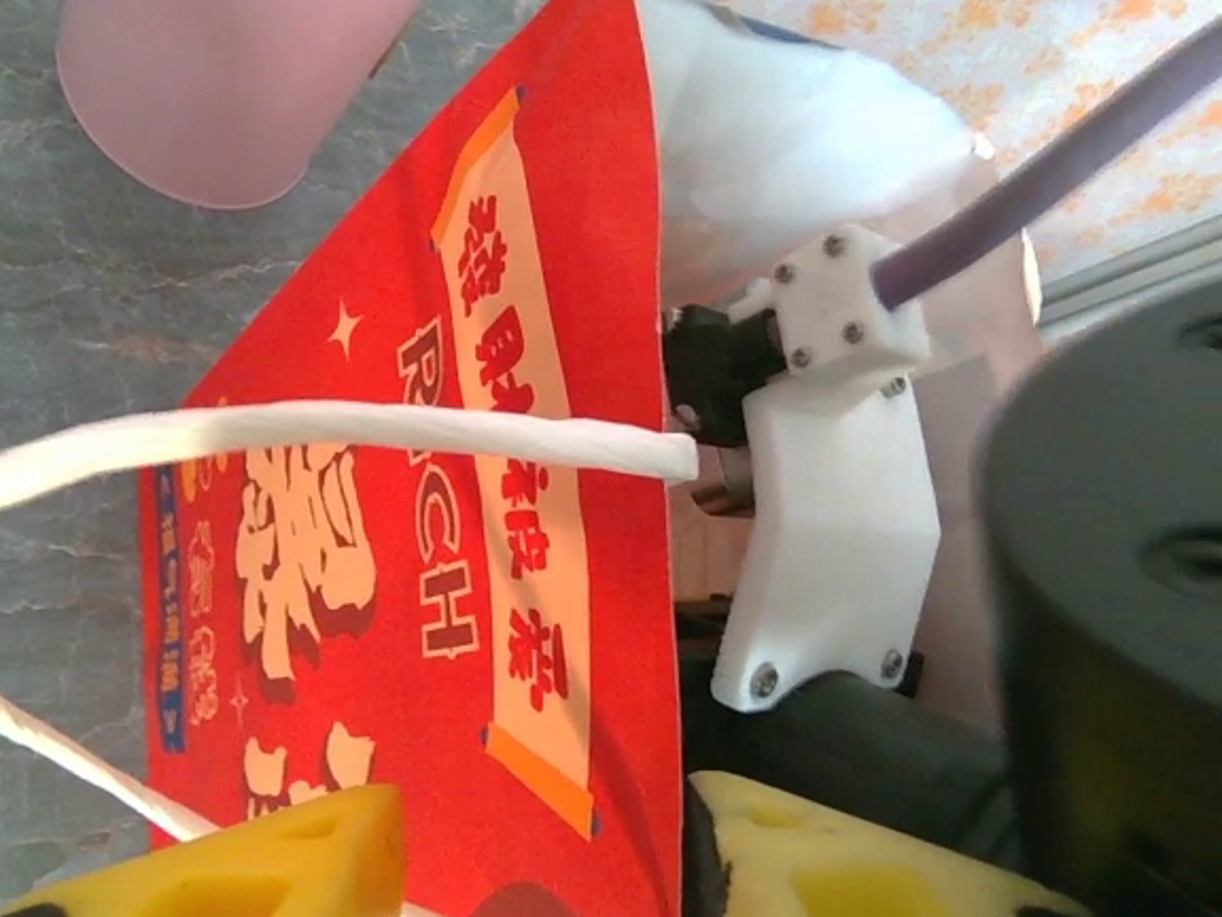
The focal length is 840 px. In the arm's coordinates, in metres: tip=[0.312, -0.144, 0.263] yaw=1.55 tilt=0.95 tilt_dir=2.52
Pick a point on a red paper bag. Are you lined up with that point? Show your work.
Red paper bag: pixel (442, 625)
Going straight down, the gripper lands at: (543, 818)
Offset right in the picture ~ 0.007 m (as if seen from straight overhead; perspective puts the point's pixel left of the landing spot)
Offset up in the picture ~ 0.027 m
Picture right, in the arm's axes = (cos(yaw), sin(yaw)) = (cos(1.55), sin(1.55)) = (0.021, 1.000)
Picture up, in the arm's axes = (-sin(yaw), cos(yaw)) = (-1.000, 0.021)
Move = offset right * picture right + offset up * picture up = 0.007 * (0.021, 1.000) + 0.027 * (-1.000, 0.021) = (-0.027, 0.008) m
Goal = tip + move = (0.312, -0.144) + (-0.027, 0.008) = (0.285, -0.136) m
Length of the move = sqrt((-0.027)**2 + 0.008**2) = 0.028 m
Lined up (within 0.02 m)? 0.028 >= 0.02, so no
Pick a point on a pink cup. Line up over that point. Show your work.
Pink cup: pixel (211, 98)
Going straight down, the gripper lands at: (543, 818)
Offset right in the picture ~ -0.005 m
Offset up in the picture ~ 0.232 m
Picture right, in the arm's axes = (cos(yaw), sin(yaw)) = (cos(1.55), sin(1.55)) = (0.021, 1.000)
Picture up, in the arm's axes = (-sin(yaw), cos(yaw)) = (-1.000, 0.021)
Move = offset right * picture right + offset up * picture up = -0.005 * (0.021, 1.000) + 0.232 * (-1.000, 0.021) = (-0.232, 0.000) m
Goal = tip + move = (0.312, -0.144) + (-0.232, 0.000) = (0.080, -0.144) m
Length of the move = sqrt((-0.232)**2 + 0.000**2) = 0.232 m
Lined up before the move (within 0.02 m)? 0.232 >= 0.02, so no
